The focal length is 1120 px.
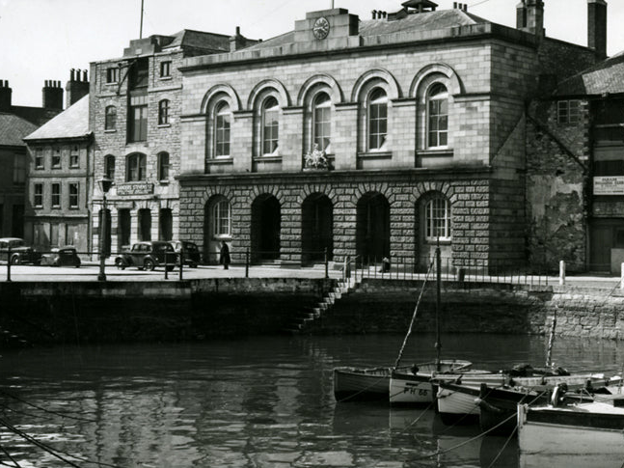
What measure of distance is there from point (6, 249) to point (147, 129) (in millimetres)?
10002

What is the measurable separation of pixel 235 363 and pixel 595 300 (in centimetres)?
1248

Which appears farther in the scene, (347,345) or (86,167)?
(86,167)

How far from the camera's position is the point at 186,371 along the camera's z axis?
27860 millimetres

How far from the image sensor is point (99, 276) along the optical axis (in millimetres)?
36089

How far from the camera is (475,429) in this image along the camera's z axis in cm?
1982

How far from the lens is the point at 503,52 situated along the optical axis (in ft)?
143

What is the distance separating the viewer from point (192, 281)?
119 feet

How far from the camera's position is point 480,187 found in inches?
1702

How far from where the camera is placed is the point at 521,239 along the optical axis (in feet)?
145

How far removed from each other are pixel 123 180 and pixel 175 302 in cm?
2388

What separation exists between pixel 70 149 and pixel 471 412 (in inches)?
1779

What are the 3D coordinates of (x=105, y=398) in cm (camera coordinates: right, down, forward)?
(-430, 342, 2351)

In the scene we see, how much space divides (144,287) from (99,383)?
9834 millimetres

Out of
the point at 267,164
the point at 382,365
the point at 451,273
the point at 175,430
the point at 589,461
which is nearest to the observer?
the point at 589,461

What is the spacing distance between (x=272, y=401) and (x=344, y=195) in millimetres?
24536

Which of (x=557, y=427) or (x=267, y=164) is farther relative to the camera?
(x=267, y=164)

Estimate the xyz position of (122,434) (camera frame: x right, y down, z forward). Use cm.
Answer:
(-324, 345, 1934)

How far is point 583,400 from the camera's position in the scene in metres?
16.9

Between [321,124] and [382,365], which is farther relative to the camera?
[321,124]

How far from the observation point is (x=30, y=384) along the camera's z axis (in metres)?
25.4

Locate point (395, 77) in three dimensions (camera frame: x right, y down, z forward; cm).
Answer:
(345, -642, 4589)

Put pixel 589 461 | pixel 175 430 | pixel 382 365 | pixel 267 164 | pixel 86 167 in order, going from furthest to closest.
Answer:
pixel 86 167 → pixel 267 164 → pixel 382 365 → pixel 175 430 → pixel 589 461
